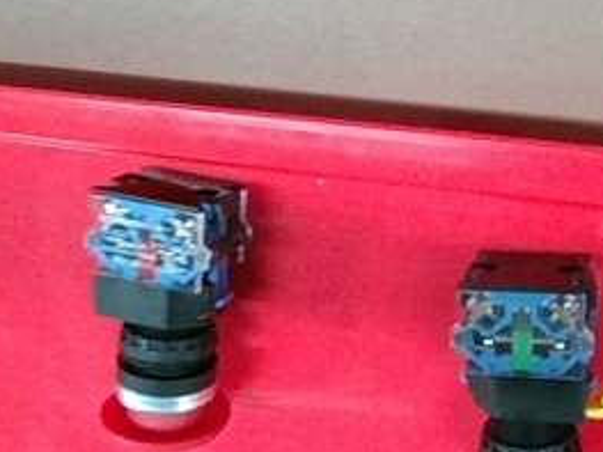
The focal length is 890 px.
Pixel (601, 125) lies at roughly 0.223 meters from the camera.
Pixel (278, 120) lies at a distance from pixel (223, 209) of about 0.040 meters.
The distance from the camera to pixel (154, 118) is 0.240 meters.
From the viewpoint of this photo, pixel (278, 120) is 0.225 meters away.
